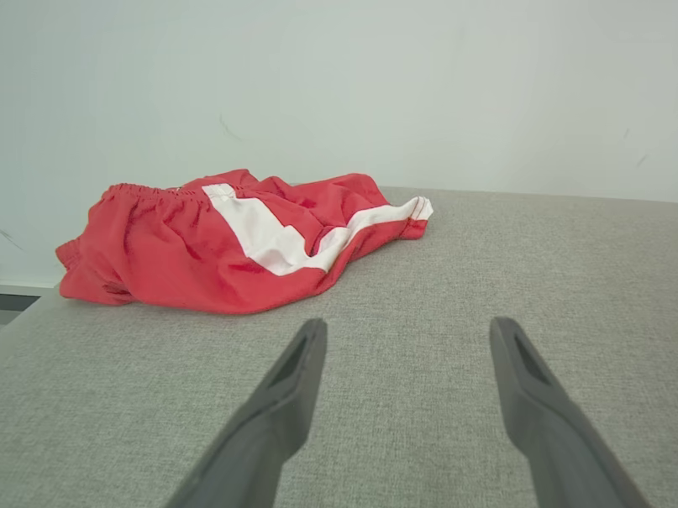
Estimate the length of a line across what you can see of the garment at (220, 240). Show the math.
Physical size ≈ 19.1 cm
Edge pixels: (79, 235), (378, 247)
Size in pixels = √((378 − 79)² + (247 − 235)²) = 299 px
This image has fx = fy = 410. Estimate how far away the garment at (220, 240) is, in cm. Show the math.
Depth = focal length × physical size / size in pixels = 410 × 19.1 / 299 = 26.2 cm
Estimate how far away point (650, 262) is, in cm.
28.7
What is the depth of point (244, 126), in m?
0.545
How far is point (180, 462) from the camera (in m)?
0.174
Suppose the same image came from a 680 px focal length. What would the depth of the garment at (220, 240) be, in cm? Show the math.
Depth = focal length × physical size / size in pixels = 680 × 19.1 / 299 = 43.4 cm
